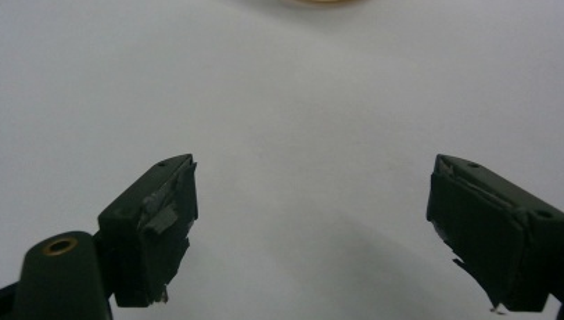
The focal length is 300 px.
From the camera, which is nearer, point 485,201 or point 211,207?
point 485,201

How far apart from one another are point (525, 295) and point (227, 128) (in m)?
0.136

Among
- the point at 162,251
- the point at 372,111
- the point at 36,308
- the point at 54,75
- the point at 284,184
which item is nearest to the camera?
the point at 36,308

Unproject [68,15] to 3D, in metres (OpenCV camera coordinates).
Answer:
(-0.167, -0.113, 0.233)

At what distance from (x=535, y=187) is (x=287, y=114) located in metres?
0.122

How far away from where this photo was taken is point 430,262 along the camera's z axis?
0.121 meters

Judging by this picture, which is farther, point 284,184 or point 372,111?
point 372,111

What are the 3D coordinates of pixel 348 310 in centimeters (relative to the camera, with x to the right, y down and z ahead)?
(2.5, 5.7, 11.4)

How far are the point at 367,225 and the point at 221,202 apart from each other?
0.067 metres

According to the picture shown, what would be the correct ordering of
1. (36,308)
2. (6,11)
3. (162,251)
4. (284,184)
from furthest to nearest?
(6,11) → (284,184) → (162,251) → (36,308)

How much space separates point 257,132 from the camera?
161 millimetres

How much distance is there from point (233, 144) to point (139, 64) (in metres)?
0.096

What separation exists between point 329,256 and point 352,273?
1.1cm

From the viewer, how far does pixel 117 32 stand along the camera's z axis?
218 mm

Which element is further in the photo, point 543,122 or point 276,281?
point 543,122

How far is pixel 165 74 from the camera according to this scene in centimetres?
19.0

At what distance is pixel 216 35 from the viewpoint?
0.208m

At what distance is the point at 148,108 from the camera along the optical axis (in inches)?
6.88

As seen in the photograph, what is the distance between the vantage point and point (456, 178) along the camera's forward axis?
8.5cm

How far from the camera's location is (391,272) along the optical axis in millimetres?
120

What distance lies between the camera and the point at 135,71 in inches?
7.63

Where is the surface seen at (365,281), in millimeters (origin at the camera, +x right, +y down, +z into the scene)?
(33, 48, 119)

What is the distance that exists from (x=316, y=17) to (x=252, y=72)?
69 millimetres
